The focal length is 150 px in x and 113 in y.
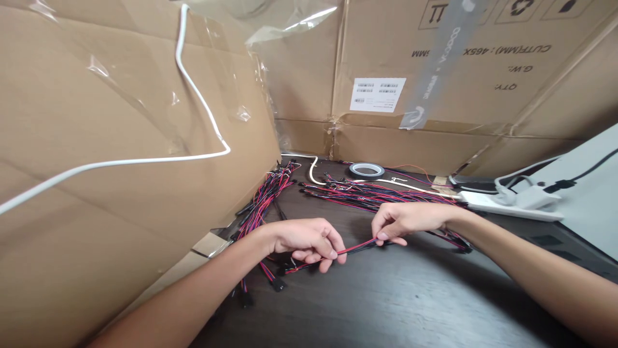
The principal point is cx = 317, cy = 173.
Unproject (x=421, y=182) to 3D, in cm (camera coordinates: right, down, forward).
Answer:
(29.3, 3.4, 42.9)

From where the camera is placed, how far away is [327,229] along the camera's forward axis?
24.2 centimetres

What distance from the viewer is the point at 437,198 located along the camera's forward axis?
348 millimetres

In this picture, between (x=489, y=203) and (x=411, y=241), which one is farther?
(x=489, y=203)

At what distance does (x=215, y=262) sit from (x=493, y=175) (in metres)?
0.67

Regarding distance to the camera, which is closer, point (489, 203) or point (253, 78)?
point (253, 78)

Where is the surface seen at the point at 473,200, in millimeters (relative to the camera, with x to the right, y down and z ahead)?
(347, 80, 339)

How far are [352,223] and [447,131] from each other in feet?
1.12

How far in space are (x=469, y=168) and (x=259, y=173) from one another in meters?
0.55

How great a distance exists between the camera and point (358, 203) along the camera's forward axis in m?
0.35

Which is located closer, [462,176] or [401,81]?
[401,81]

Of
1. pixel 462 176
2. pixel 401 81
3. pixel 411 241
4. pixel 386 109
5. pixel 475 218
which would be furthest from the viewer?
pixel 462 176

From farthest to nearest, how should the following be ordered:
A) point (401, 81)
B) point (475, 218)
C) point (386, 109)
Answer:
1. point (386, 109)
2. point (401, 81)
3. point (475, 218)

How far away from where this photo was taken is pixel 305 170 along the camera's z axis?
484 millimetres

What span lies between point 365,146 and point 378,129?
2.96 inches

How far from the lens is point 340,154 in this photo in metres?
0.51

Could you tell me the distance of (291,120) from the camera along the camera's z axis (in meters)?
0.44

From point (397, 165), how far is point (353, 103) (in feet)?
0.91

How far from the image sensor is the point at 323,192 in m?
0.38

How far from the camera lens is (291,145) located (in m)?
0.53

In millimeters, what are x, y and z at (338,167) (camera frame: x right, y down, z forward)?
(68, -28, 503)

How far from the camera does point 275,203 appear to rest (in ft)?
1.19

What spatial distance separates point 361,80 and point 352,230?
16.30 inches
